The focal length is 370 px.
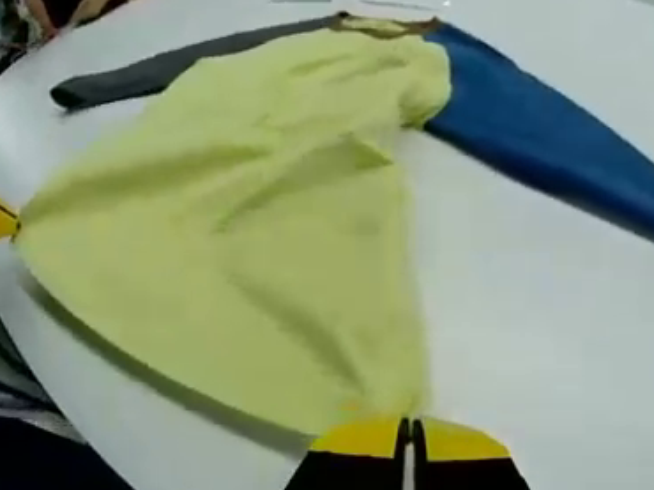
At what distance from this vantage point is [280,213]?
0.663ft

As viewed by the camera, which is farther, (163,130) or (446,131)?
(163,130)

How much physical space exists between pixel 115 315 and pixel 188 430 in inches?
2.91

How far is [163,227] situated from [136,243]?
0.02 metres

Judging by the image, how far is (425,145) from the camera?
238 mm

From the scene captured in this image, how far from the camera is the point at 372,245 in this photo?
0.574 ft

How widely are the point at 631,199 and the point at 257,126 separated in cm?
26.4

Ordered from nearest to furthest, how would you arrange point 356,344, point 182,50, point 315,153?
point 356,344
point 315,153
point 182,50

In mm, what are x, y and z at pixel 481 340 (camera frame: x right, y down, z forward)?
(67, 43, 151)

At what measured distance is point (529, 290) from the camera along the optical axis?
161mm

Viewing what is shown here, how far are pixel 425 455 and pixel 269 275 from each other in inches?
4.54

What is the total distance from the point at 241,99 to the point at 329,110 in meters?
0.08

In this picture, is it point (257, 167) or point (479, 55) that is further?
point (479, 55)

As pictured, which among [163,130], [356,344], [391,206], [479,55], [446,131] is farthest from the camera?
[479,55]

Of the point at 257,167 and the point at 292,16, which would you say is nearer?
the point at 257,167

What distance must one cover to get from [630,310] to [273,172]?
0.21 meters

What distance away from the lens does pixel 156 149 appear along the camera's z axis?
0.23 m

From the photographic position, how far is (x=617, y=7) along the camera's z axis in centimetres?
47.7

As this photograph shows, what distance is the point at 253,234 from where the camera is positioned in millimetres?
198

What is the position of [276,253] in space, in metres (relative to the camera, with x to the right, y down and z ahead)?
(-0.025, 0.004, 0.185)

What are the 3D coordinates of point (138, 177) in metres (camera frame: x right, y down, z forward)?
(-0.130, -0.044, 0.229)

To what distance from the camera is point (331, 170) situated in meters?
0.21

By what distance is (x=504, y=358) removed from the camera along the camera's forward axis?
143 mm
